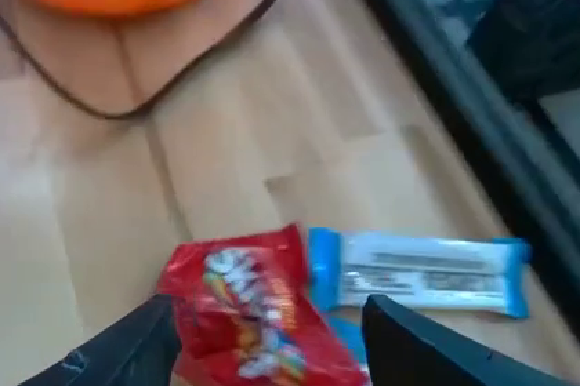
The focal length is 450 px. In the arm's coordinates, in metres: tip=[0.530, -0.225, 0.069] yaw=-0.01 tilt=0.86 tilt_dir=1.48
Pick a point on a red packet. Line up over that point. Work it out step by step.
Red packet: at (252, 334)
Spot straight below the gripper: (258, 355)
Offset right in the image ≈ -0.002 m
Offset up in the image ≈ 0.008 m
Image right, in the arm's axes = (cos(yaw), sin(yaw)) = (cos(-0.01), sin(-0.01)) = (1.000, -0.010)
Image up, in the arm's axes = (-sin(yaw), cos(yaw)) = (0.010, 1.000)
Move = offset right × image right + offset up × image up = -0.002 × (1.000, -0.010) + 0.008 × (0.010, 1.000) = (-0.002, 0.008) m
Goal = tip + move = (0.530, -0.225) + (-0.002, 0.008) = (0.528, -0.217) m
Distance to move = √((-0.002)² + 0.008²) = 0.008 m
Lined up before moving (within 0.02 m)? 0.008 < 0.02, so yes
